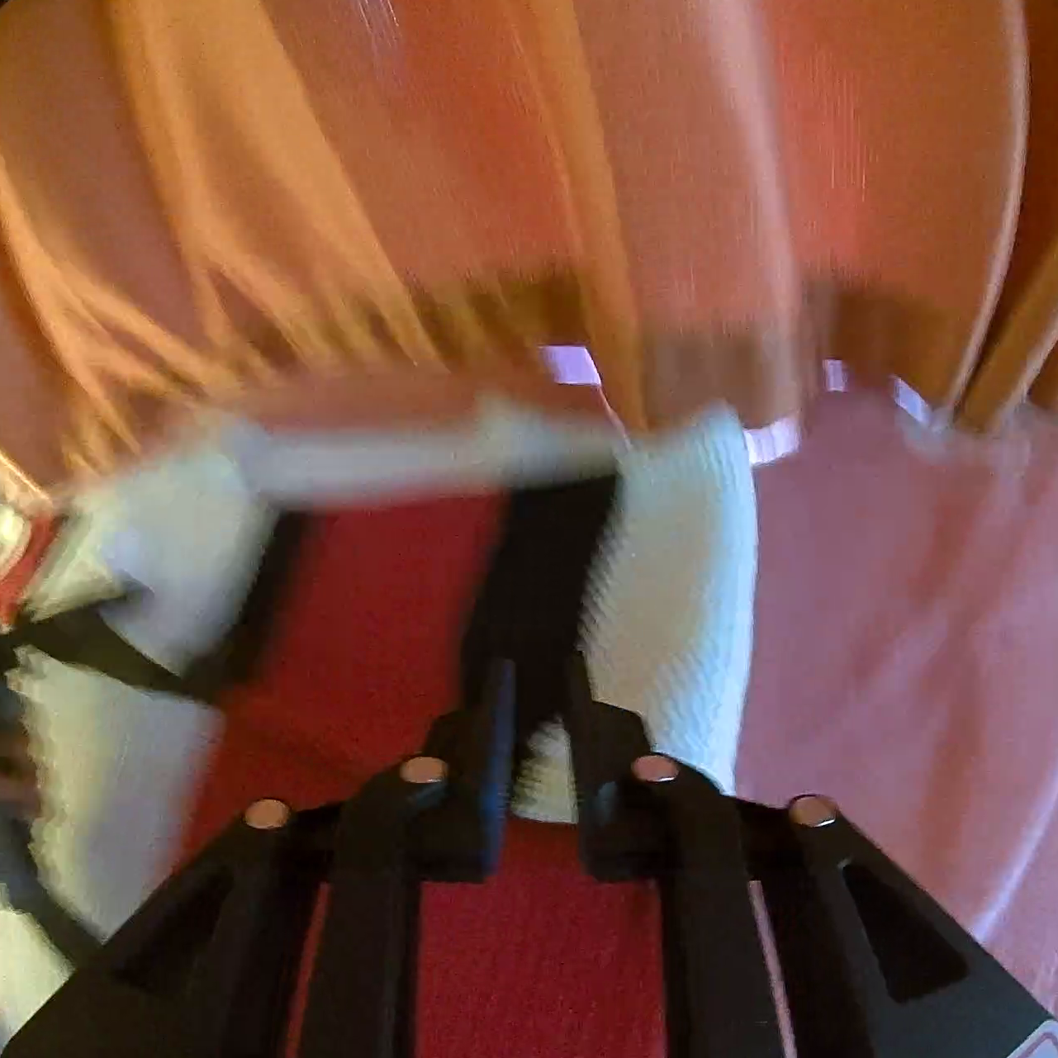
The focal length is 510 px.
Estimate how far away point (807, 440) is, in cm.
23.6
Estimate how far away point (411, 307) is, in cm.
30.2
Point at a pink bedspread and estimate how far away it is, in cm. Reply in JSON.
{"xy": [975, 655], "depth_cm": 14.7}
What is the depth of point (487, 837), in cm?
7.0
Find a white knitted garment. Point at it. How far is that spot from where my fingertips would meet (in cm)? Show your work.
Where the fingertips would meet: pixel (548, 684), depth ≈ 12.9 cm
White knitted garment: pixel (677, 581), depth ≈ 17.8 cm
Ahead = object depth - fingertip depth = 17.8 - 12.9 = 4.9 cm
Right of the fingertips ≈ 4.7 cm
Down from the fingertips ≈ -2.3 cm
Straight-line distance = √(ahead² + right² + down²) = √(4.9² + 4.7² + (-2.3)²) = 7.2 cm
